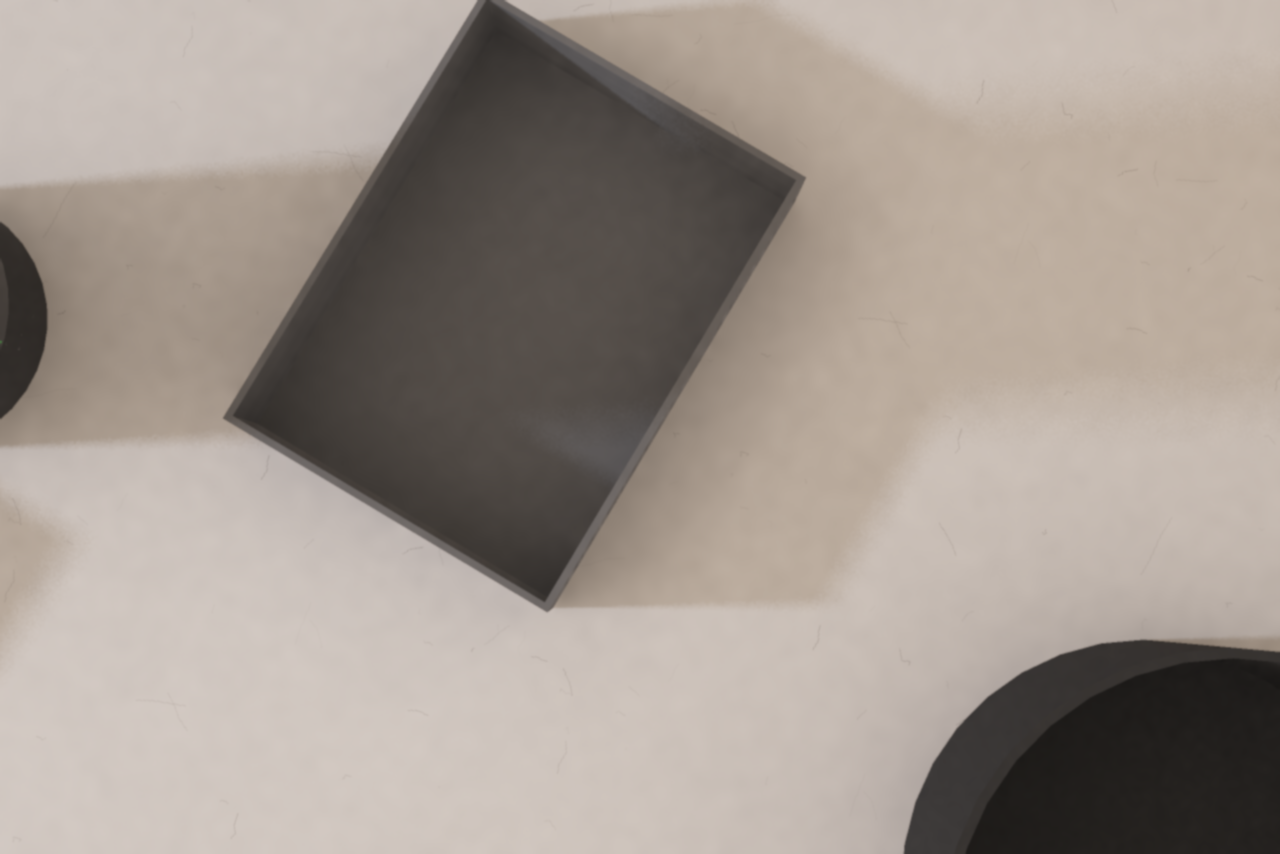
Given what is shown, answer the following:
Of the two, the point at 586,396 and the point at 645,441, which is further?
the point at 586,396

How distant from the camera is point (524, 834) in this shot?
2.051 feet

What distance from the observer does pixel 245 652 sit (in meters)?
0.629

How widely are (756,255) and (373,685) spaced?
0.193m

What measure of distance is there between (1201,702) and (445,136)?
318 millimetres

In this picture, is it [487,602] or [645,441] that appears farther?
[487,602]

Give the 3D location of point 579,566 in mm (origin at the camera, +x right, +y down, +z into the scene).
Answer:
(-20, 47, 631)

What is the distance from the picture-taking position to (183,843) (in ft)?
2.049

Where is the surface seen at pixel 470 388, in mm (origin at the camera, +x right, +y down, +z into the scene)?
(-57, -13, 631)

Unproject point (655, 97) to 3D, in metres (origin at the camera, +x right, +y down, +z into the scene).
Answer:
(0.005, -0.106, 0.598)

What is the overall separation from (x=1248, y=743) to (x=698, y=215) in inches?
10.05

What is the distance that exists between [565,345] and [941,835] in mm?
203

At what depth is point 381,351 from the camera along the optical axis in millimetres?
632

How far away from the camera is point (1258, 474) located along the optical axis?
63.3 centimetres

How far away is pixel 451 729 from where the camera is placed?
0.627 meters

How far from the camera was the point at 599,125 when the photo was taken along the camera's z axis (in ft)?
2.089

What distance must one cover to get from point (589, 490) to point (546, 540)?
0.022m

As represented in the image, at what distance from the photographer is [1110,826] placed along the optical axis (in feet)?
2.040

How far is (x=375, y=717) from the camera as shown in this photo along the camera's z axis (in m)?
0.627
